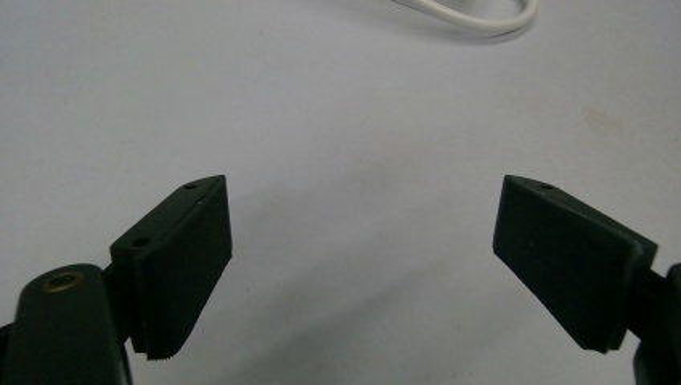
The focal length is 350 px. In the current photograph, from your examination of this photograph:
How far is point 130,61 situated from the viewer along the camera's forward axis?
17.4 centimetres

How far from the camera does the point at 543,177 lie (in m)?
0.165

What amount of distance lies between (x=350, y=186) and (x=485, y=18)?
158 millimetres

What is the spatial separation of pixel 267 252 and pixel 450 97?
124 millimetres

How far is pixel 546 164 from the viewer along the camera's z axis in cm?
16.9

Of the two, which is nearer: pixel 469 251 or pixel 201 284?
pixel 201 284

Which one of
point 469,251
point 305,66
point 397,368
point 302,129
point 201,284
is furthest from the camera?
point 305,66

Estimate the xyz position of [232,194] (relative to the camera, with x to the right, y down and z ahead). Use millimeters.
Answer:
(-45, 1, 144)

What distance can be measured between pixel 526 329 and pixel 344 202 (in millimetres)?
84

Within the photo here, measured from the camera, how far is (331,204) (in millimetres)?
146

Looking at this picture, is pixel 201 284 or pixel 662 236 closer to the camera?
pixel 201 284

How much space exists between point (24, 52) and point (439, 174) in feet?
0.685

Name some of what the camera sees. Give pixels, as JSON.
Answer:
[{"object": "cord", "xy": [482, 23]}]

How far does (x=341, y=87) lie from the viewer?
0.590 ft

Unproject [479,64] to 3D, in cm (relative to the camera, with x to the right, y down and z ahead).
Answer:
(7.9, -7.3, 19.9)

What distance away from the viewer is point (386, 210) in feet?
0.485

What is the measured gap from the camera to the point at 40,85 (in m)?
0.161

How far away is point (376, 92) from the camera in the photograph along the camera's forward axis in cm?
18.0
